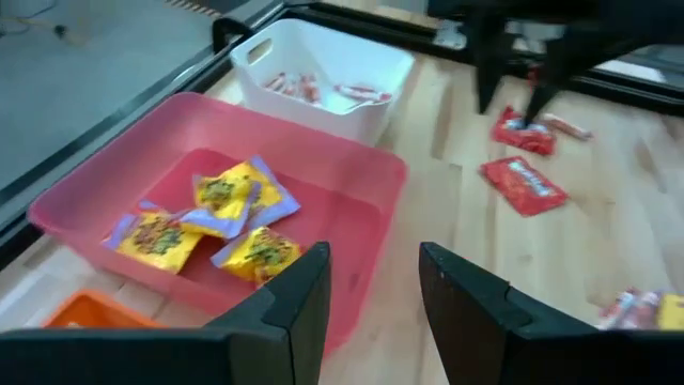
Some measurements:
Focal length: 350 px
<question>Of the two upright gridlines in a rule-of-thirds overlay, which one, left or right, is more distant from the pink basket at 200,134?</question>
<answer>right</answer>
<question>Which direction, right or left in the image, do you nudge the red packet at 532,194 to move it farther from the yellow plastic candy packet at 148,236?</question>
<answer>right</answer>
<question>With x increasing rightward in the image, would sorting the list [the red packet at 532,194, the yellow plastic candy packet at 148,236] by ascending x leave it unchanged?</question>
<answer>no</answer>
